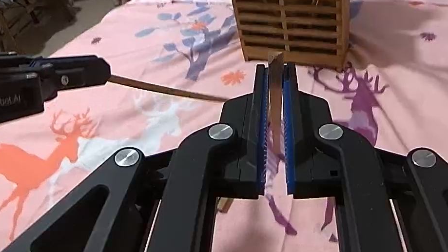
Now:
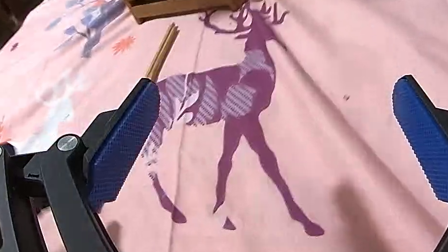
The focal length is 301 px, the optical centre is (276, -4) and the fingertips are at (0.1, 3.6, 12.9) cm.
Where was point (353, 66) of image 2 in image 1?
[433, 137]
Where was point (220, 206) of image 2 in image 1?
[327, 225]
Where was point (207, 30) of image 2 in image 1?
[317, 85]
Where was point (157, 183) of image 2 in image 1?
[273, 203]
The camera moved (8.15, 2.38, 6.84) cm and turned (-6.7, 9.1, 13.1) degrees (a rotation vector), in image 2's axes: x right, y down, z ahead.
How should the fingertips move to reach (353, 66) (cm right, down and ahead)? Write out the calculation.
Same point in image 1: (433, 137)
Lens distortion: too large to triangulate
Estimated depth ≈ 21.1 cm
Right of the camera ≈ 5.6 cm
Down from the camera ≈ 5.1 cm
Offset = (right, down, depth) - fingertips = (5.6, 5.1, 21.1) - (0.1, 3.6, 12.9) = (5.5, 1.5, 8.2) cm
If I closed now, would that point be between the fingertips? no
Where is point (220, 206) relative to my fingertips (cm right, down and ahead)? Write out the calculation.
Same point in image 1: (327, 225)
Lens distortion: too large to triangulate
Estimated depth ≈ 14.7 cm
Right of the camera ≈ -3.4 cm
Down from the camera ≈ 12.7 cm
Offset = (right, down, depth) - fingertips = (-3.4, 12.7, 14.7) - (0.1, 3.6, 12.9) = (-3.5, 9.1, 1.8) cm
If I closed now, would that point be between the fingertips? no
